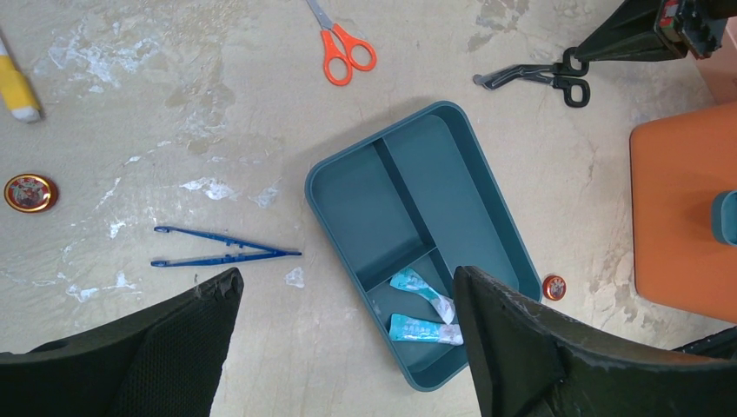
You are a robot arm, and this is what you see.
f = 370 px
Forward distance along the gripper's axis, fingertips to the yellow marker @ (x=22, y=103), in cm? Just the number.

12.8

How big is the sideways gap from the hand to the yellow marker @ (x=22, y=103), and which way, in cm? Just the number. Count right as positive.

-21.5

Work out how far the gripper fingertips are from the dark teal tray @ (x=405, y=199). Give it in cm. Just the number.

18.2

